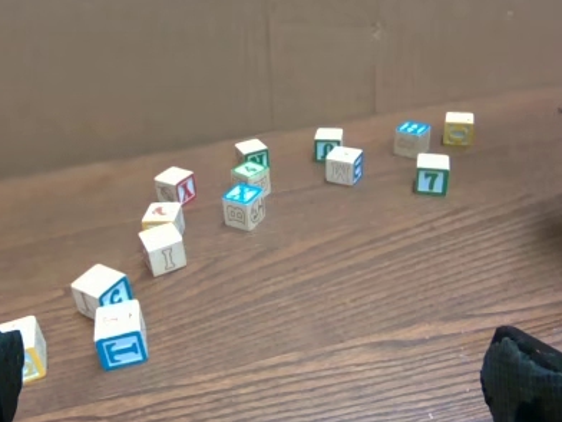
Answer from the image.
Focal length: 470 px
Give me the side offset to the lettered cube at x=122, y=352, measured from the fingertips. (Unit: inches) left 2.9 in
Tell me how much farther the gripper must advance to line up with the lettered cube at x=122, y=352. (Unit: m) 0.156 m
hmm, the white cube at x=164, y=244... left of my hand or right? left
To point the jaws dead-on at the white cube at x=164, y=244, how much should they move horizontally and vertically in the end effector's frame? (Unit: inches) left 2.3 in, down 5.5 in
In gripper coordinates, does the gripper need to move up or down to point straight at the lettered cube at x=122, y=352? down
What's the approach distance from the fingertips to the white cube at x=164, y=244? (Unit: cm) 25.3 cm
